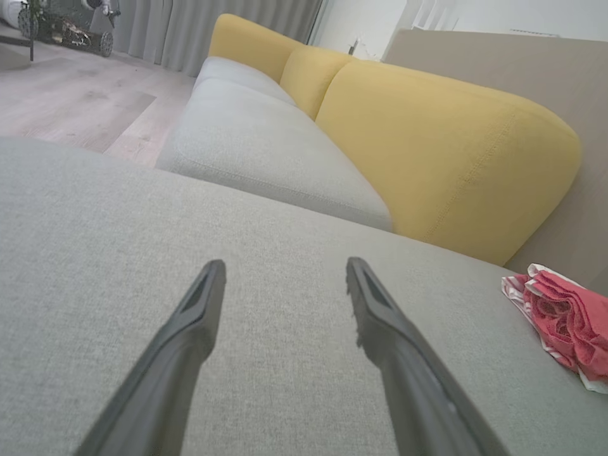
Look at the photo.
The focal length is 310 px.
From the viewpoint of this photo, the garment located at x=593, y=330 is 36 centimeters away.
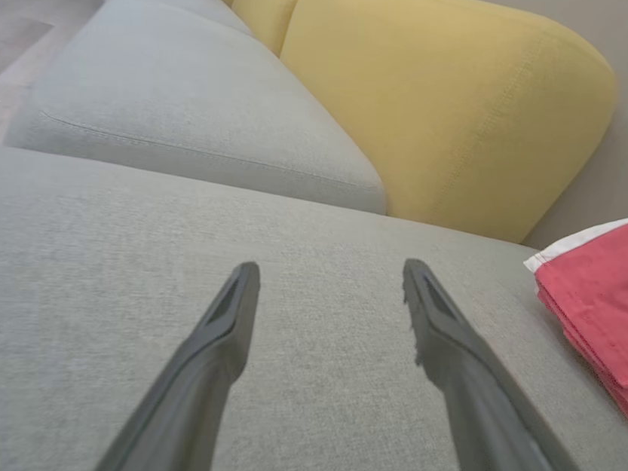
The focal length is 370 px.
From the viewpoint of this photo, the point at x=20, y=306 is 18 centimeters away.
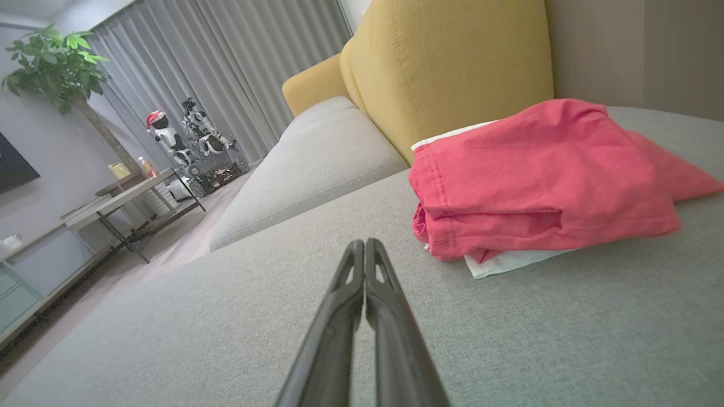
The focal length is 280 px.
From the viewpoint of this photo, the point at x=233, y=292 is 34 centimeters away.
